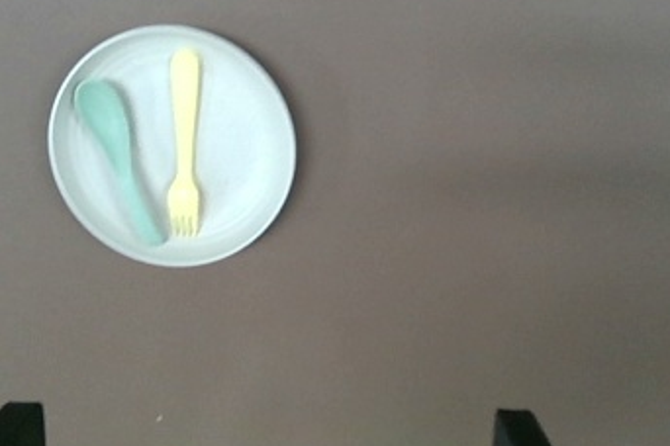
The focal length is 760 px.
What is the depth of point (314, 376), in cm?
67.9
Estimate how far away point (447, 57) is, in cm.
59.6
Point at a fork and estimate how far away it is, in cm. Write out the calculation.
Position in the image: (187, 65)
Edges: (182, 235), (185, 48)
Span in pixels = sqrt((185 - 182)**2 + (235 - 48)**2) = 187 px
True span ~ 15.8 cm
Distance from the camera = focal length * true span / span in pixels = 760 * 15.8 / 187 = 64.2 cm
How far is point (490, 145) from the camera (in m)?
0.61
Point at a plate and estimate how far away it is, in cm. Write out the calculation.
Position in the image: (243, 169)
Edges: (49, 145), (294, 145)
Span in pixels = 294 - 49 = 245 px
True span ~ 20.0 cm
Distance from the camera = focal length * true span / span in pixels = 760 * 20.0 / 245 = 62.0 cm
